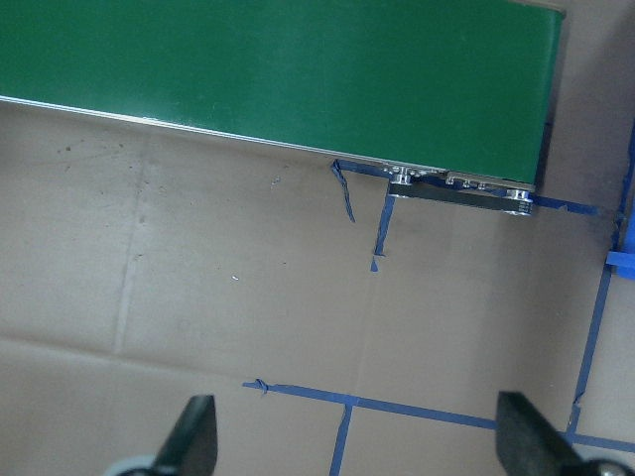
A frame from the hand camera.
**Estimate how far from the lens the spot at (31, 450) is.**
0.485 m

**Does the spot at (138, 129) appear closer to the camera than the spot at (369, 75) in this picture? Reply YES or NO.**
NO

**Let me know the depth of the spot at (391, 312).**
0.481 m

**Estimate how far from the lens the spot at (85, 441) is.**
0.485 m

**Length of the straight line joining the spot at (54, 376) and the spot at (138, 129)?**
0.272 m

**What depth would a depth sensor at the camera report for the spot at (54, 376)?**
0.481 m

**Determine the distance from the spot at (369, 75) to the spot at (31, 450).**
0.513 m

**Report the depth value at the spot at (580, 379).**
0.487 m

